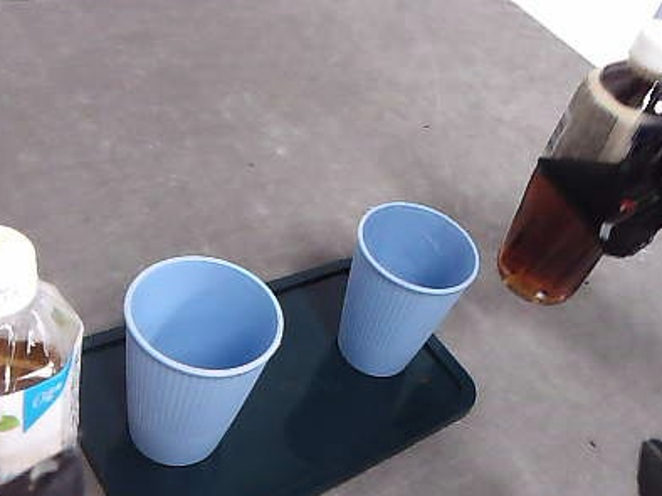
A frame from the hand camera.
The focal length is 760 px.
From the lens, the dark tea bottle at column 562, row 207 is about 51.2 cm away.
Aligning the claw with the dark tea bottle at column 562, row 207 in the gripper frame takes 13.2 cm to the right and 6.0 cm down.
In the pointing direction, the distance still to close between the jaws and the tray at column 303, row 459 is 31.4 cm.
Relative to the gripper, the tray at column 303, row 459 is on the left.
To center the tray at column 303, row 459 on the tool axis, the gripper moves 4.0 cm to the left and 20.6 cm down.
